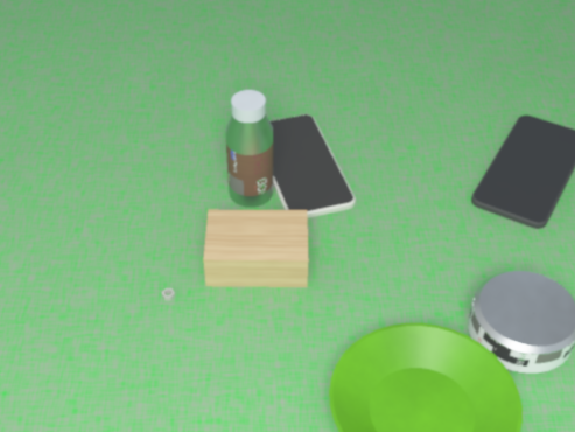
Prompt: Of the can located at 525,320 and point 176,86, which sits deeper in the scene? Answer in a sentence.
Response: Point 176,86, it's more distant.

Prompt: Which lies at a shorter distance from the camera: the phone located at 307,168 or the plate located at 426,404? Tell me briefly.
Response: Should be the plate.

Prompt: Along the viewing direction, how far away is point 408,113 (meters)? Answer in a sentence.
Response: Point 408,113 sits about 0.914 m away.

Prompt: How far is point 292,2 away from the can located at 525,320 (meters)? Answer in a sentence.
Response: They're about 0.553 m apart.

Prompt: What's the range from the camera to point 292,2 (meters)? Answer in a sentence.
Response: That's 1.067 m.

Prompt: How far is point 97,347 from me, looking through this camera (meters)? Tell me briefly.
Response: Approximately 0.695 m.

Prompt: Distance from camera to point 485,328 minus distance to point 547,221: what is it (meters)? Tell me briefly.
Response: Estimated -0.120 m.

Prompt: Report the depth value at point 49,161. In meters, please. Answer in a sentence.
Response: I'd say 0.856 m.

